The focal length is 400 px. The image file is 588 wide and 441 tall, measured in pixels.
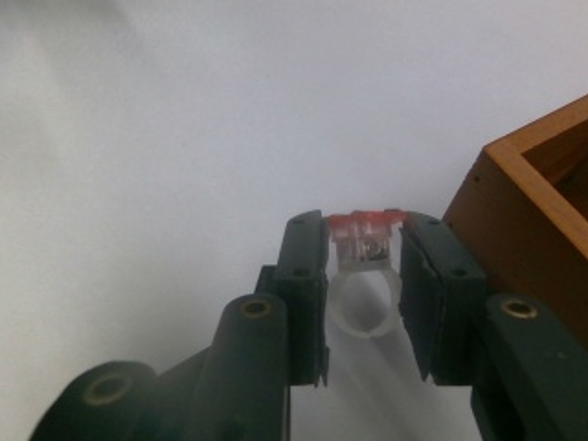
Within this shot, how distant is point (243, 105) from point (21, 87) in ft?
0.348

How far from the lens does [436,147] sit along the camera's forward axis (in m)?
0.159

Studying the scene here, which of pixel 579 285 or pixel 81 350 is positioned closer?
pixel 579 285

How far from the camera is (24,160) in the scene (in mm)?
172

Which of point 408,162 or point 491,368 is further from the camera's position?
point 408,162

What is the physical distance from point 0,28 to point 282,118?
0.536 feet

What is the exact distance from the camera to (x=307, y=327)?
0.073m

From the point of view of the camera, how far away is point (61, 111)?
0.608ft

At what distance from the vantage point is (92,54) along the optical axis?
20.5 centimetres

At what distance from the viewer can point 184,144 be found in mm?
170

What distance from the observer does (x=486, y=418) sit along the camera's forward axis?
0.202ft

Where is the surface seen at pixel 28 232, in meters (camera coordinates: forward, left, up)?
(0.154, 0.097, -0.004)

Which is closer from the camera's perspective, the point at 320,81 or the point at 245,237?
the point at 245,237

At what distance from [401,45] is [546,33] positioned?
7.4 cm

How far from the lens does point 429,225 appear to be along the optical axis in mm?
90

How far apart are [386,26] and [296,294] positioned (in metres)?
0.176

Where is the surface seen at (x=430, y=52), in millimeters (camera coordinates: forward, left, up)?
(188, -66, 82)
